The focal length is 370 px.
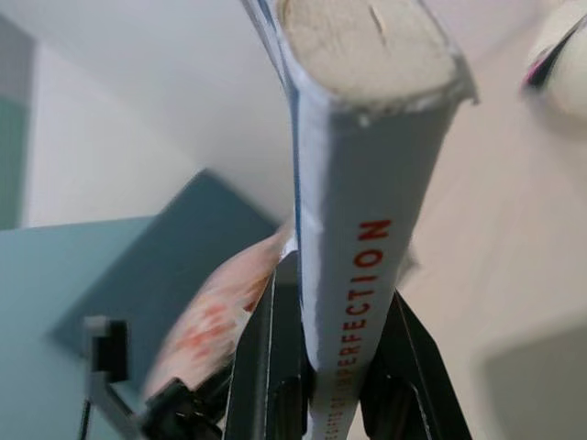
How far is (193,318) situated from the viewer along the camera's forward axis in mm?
1020

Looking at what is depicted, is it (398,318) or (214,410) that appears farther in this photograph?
(214,410)

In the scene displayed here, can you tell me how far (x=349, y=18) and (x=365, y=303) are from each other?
0.131 feet

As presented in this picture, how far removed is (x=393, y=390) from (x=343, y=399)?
0.015m

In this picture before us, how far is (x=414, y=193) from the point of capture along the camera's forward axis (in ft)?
0.159

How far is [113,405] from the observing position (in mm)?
239

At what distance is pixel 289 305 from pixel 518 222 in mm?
364

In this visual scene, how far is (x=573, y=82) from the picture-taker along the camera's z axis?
297 mm

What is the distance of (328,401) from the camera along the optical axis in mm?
74

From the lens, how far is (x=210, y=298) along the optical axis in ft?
3.432

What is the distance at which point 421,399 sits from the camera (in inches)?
2.37

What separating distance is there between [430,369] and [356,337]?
0.64 inches

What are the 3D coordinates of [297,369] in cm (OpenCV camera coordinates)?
(0.1, 2.6, 6.2)

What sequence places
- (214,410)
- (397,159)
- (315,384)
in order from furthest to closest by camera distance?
(214,410)
(315,384)
(397,159)

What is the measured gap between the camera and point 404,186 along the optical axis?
0.155 feet

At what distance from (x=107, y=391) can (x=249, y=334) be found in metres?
0.227

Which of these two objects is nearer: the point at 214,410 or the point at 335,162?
the point at 335,162

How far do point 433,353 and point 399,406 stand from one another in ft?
0.037

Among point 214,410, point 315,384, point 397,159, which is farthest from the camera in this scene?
point 214,410

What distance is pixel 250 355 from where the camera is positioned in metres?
0.065

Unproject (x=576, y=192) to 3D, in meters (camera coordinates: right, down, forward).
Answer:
(0.243, -0.019, 0.315)

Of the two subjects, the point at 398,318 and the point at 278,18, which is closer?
the point at 278,18

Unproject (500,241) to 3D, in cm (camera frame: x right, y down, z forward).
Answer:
(20.8, 2.6, 36.9)
